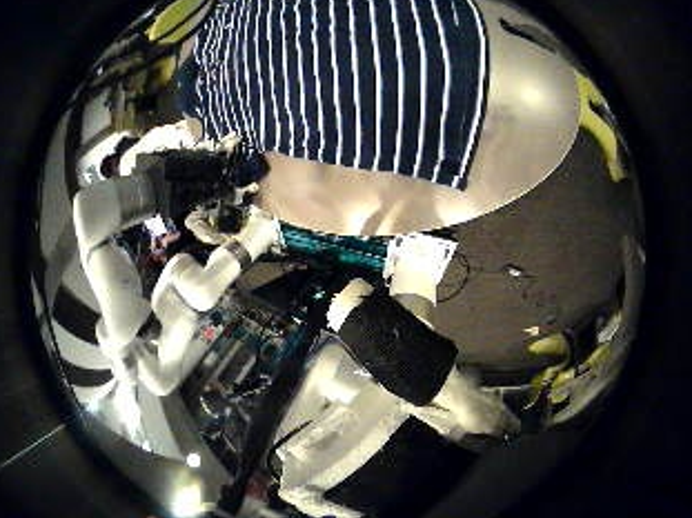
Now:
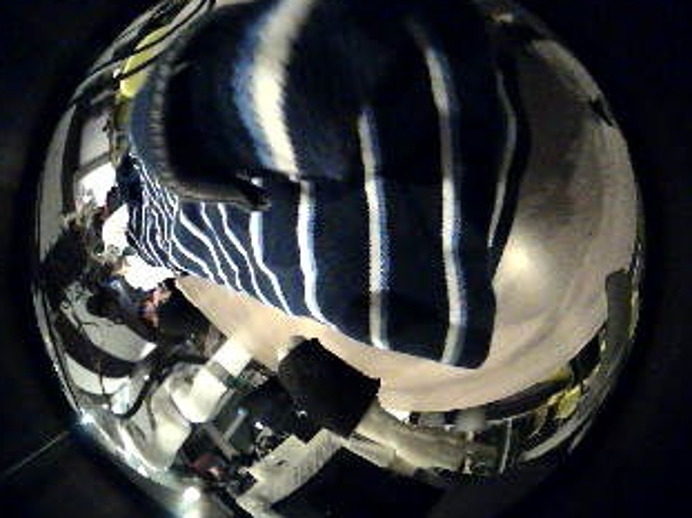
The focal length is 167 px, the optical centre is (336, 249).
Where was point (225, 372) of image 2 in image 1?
[243, 249]
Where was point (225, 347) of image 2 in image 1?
[246, 228]
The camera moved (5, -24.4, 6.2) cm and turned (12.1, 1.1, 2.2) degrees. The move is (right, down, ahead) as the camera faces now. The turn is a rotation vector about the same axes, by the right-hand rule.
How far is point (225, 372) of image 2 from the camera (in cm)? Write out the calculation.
Same point in image 1: (243, 249)
Lens distortion: too large to triangulate
Depth by eye: about 34.1 cm
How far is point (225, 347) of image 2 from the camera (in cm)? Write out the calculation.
Same point in image 1: (246, 228)
Lens distortion: too large to triangulate
Depth by eye: about 39.1 cm
